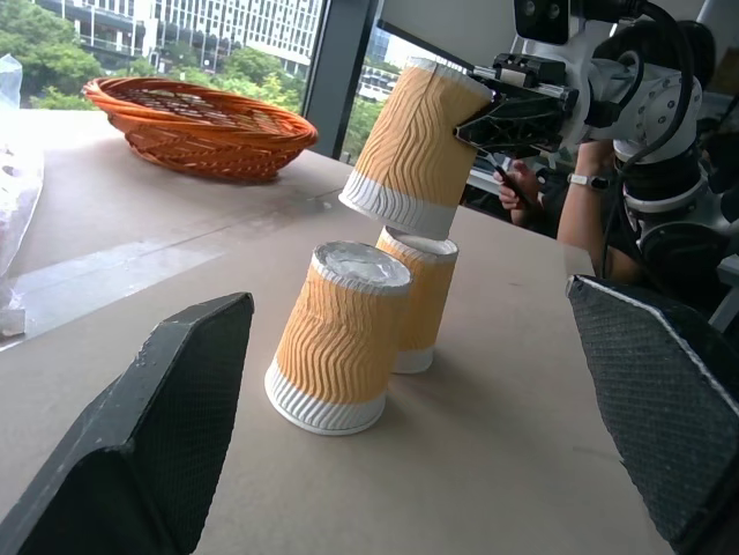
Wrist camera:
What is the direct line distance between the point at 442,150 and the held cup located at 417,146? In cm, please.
1.4 cm
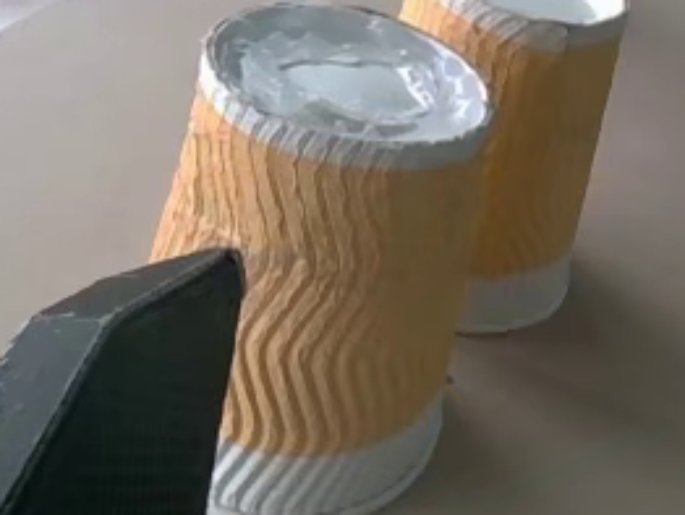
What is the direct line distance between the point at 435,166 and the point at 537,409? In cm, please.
9.2 cm
